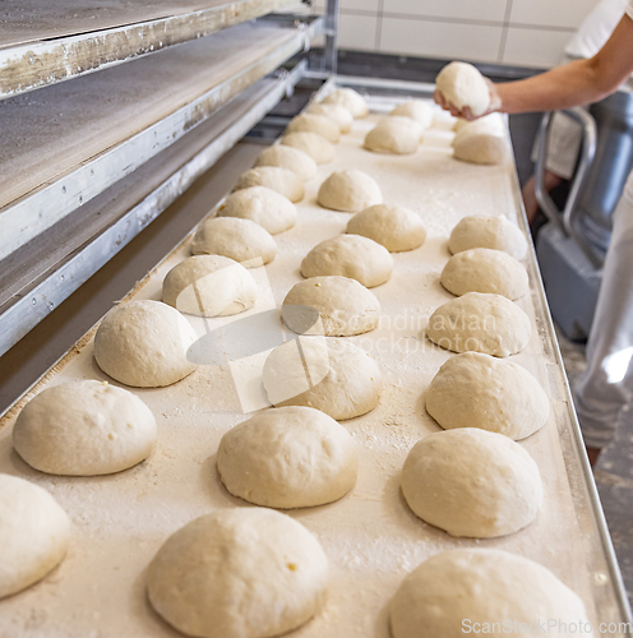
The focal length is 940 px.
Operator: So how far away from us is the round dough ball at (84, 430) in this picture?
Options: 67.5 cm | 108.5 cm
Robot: 108.5 cm
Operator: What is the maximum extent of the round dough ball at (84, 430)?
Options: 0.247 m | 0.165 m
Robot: 0.165 m
